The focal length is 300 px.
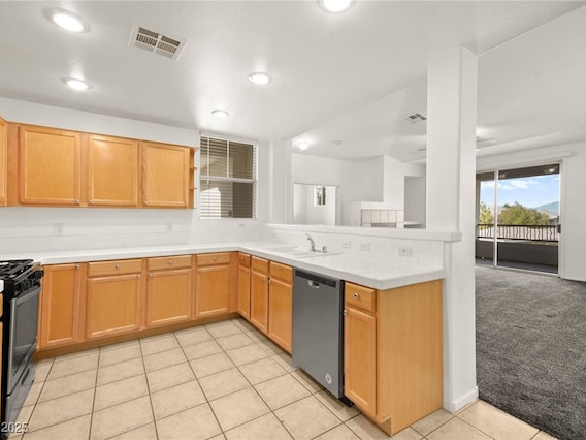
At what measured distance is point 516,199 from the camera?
7.07 m

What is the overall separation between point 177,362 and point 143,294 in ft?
2.78

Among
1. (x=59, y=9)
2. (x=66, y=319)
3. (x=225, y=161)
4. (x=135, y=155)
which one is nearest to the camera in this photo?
(x=59, y=9)

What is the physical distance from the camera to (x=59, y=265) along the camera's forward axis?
108 inches

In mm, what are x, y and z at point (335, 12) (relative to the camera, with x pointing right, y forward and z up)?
(250, 1713, 1194)

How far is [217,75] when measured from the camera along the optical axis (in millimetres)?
2511

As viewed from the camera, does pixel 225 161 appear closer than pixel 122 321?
No

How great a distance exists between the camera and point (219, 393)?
7.24 ft

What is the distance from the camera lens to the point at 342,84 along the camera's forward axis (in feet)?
8.58

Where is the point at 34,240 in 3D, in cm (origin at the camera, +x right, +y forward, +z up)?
(-267, 316, -21)

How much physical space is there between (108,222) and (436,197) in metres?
3.49

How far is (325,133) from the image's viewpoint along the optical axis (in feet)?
16.2

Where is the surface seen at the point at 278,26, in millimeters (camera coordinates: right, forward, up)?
(-90, 1853, 1203)

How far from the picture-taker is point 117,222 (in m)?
3.58

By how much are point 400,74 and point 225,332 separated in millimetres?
3090

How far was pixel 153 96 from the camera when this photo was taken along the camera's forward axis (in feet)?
9.68

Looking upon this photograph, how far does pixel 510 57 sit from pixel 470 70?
87 centimetres

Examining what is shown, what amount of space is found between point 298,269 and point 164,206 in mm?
2010

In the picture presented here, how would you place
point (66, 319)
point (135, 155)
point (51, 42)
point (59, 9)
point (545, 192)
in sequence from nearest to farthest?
point (59, 9), point (51, 42), point (66, 319), point (135, 155), point (545, 192)

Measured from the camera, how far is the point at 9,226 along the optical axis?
3.05 meters

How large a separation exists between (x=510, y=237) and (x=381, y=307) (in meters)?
7.87

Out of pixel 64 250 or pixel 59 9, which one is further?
pixel 64 250

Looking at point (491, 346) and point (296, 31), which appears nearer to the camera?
point (296, 31)
